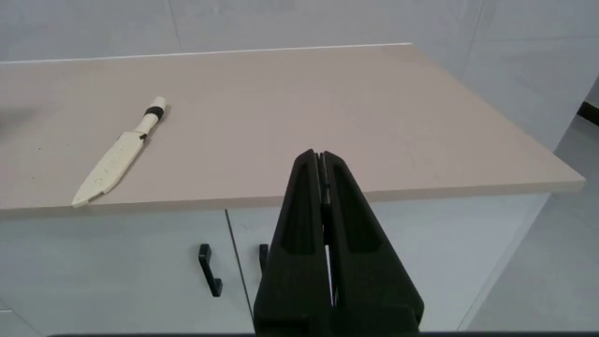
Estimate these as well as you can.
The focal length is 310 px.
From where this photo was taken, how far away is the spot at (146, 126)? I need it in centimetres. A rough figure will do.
approximately 43 cm
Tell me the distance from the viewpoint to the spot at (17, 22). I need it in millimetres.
approximately 784 mm
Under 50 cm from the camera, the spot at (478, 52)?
no
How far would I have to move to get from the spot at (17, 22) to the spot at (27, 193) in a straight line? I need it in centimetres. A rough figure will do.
approximately 70 cm
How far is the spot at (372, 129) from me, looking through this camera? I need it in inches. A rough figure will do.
approximately 17 in
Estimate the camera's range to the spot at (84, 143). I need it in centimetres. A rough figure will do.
approximately 43 cm
